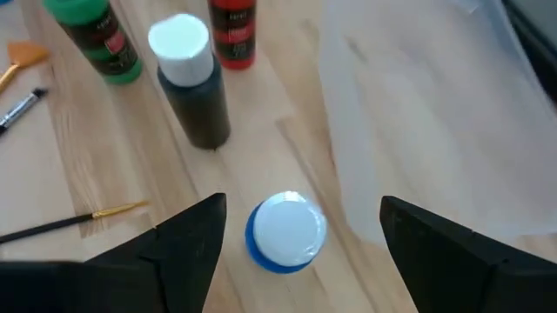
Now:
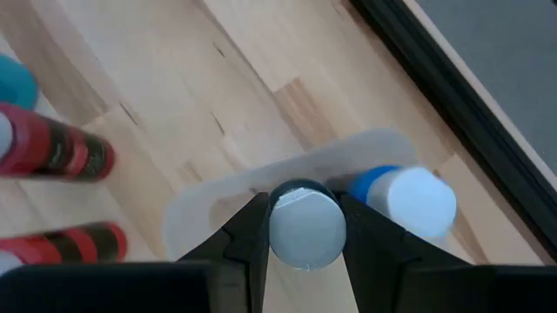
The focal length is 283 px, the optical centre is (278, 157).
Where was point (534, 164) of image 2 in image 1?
out of view
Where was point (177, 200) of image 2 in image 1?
[296, 38]
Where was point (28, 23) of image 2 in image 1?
out of view
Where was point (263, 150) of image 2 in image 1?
[361, 23]
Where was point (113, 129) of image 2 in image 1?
out of view
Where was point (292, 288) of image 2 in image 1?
[377, 112]
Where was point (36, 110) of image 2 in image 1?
out of view
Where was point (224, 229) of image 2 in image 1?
on the gripper
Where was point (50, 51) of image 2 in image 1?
out of view
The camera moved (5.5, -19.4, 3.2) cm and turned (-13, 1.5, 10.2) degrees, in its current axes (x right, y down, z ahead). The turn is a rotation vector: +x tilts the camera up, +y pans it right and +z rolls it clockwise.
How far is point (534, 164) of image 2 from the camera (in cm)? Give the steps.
In image 1: out of view, so can't triangulate
Estimated depth ≈ 19.8 cm
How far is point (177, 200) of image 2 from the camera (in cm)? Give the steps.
In image 1: (296, 38)
Lens distortion: small
With the camera's turn undone = (296, 38) rotated by (13, -1.5, -10.2) degrees = (260, -48)
Disparity in y = -48 - 200 = -248 px
Pixels from centre = -48 - 157 = -205 px
Depth = (focal length * move down - pixels from centre * move ahead) / disparity = (283 * (-19.4) - (-205) * 3.2) / (-248) = (-5490.2 - (-656)) / (-248) = -4834.2 / (-248) = 19.5 cm
